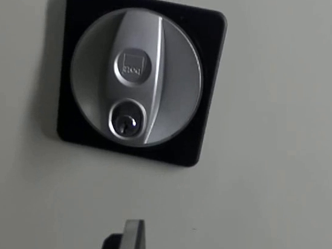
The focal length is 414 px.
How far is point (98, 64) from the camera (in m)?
0.24
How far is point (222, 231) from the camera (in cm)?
26.8
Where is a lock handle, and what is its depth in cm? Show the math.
Position in the image: (133, 66)
Edge pixels: (126, 143), (141, 9)
Apparent size = √((141 − 126)² + (143 − 9)²) = 135 px
True size ≈ 7.4 cm
Depth = focal length × true size / apparent size = 414 × 7.4 / 135 = 22.7 cm
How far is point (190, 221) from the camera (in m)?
0.27
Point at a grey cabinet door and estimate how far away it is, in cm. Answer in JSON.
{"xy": [307, 118], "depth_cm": 24.3}
